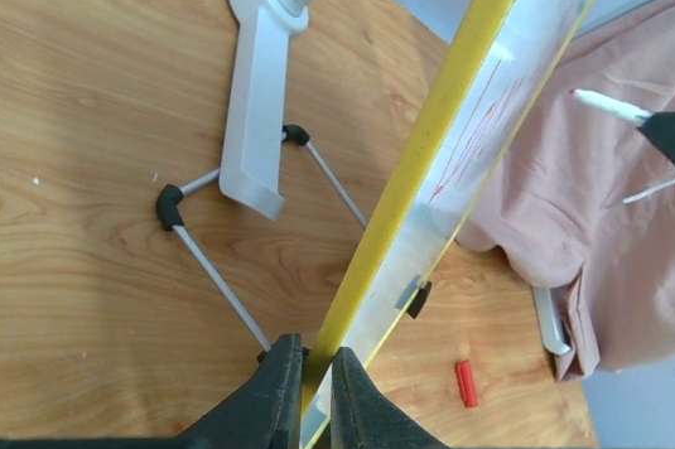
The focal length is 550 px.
Question: Is the board @ (504, 28) left or right of the robot hand?
Answer: Right!

Question: Is the target, the white marker @ (633, 115), left or right of where the fingers are?
Answer: Right.

Question: How much further along its pointing direction must the tool tip go to reach the level of the white marker @ (633, 115)? A rough figure will do.
Answer: Around 21cm forward.

Question: Please tell me the depth of the board @ (504, 28) as seen from the camera. A rough figure will do.
Answer: 9cm.

